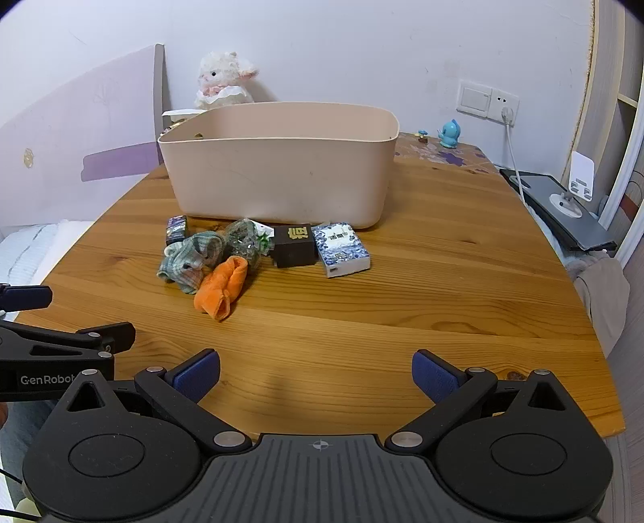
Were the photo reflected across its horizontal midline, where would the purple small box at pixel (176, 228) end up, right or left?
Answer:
left
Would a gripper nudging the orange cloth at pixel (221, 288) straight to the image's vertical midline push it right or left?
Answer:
right
